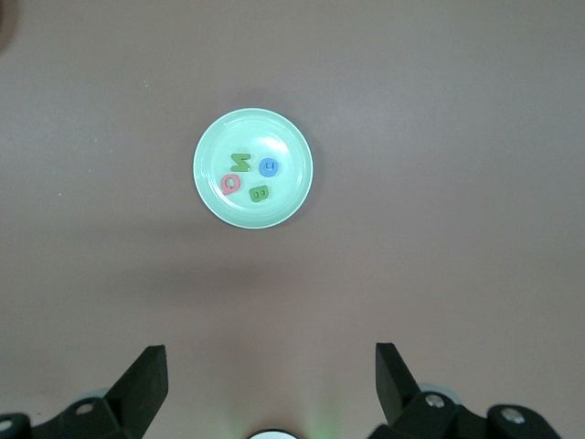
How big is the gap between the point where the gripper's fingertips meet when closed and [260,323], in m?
0.510

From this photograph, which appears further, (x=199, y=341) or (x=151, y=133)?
(x=199, y=341)

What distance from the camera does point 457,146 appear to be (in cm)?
60.5

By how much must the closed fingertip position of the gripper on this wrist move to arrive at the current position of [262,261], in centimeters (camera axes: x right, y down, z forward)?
(-4.6, 1.2, 47.2)

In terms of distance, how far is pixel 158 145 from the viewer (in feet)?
1.984

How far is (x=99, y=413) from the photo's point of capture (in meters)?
0.101

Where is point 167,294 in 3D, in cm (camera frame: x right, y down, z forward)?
(-23.2, 13.4, 64.5)

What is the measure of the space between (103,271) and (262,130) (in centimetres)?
38.4

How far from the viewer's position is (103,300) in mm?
647

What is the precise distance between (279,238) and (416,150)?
28.2cm

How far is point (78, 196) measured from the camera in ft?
2.025

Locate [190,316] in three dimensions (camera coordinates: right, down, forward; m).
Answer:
(-0.192, 0.177, 0.652)

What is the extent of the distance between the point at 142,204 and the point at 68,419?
0.566m

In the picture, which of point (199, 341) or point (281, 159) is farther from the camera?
point (199, 341)

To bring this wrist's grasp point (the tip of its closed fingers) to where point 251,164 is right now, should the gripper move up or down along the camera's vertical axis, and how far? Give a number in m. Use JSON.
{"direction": "up", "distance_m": 0.157}

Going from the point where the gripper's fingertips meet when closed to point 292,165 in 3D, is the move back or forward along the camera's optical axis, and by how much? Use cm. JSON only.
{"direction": "forward", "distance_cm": 44.2}

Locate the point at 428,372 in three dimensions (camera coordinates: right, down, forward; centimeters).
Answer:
(25.5, 28.9, 67.0)

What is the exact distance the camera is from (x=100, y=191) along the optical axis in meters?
0.616

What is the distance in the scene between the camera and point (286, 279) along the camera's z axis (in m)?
0.641

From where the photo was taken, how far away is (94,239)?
62.9 centimetres

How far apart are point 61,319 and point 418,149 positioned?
2.351ft

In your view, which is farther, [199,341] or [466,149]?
[199,341]

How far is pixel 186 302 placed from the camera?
648mm

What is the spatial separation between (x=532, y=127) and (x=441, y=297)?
1.095ft

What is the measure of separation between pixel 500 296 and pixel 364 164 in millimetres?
354
